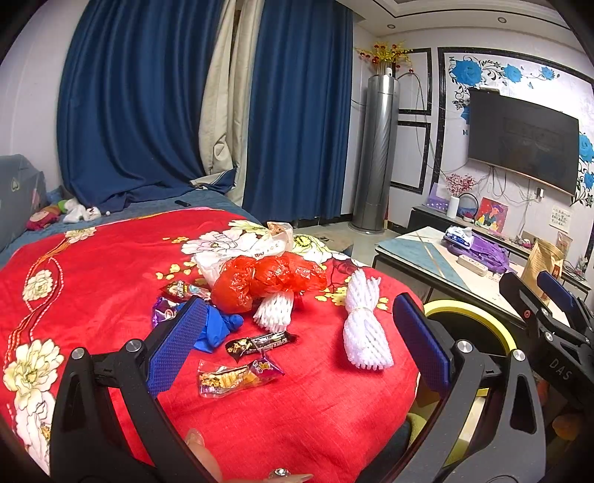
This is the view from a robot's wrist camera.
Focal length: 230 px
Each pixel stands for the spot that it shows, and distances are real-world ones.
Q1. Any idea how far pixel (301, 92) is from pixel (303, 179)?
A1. 84.8 cm

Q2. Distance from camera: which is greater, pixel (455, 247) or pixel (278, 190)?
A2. Pixel (278, 190)

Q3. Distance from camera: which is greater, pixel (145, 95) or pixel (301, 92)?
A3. Pixel (301, 92)

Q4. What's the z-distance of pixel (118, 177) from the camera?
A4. 113.8 cm

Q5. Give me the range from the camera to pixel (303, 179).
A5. 216.1 cm

